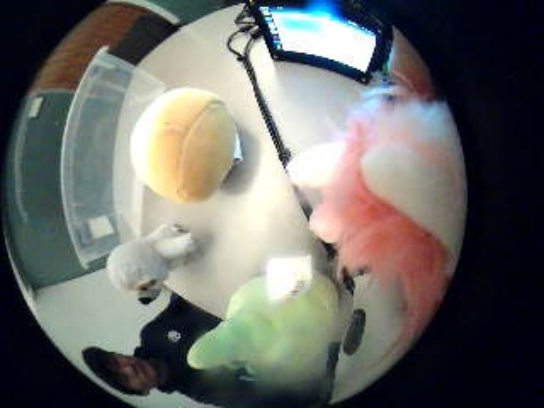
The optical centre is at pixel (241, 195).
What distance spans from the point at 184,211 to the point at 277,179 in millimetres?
158

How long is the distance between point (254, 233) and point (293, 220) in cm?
5.3

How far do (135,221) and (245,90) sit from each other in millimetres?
364

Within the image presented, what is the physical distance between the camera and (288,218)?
0.153m

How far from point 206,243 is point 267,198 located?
122 mm

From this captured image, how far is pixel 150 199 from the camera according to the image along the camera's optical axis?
25.2cm

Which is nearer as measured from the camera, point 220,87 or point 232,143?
point 232,143

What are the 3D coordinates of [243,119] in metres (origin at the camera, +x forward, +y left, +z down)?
(0.166, -0.004, -0.104)

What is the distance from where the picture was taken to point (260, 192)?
0.537 ft

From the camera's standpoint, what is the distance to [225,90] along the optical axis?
0.571 feet

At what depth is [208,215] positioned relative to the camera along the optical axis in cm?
19.4

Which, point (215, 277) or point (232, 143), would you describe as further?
point (215, 277)

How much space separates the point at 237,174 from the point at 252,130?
0.063 metres

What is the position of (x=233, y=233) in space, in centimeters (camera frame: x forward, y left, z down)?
(17.9, 1.1, 5.4)

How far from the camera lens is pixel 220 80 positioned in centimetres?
17.6

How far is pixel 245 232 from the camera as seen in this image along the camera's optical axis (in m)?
0.173

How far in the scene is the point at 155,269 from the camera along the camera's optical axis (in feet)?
0.428

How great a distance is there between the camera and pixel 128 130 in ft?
0.582

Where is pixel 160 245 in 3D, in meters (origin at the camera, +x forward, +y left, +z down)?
(0.151, 0.107, 0.067)

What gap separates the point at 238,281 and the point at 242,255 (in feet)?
0.161
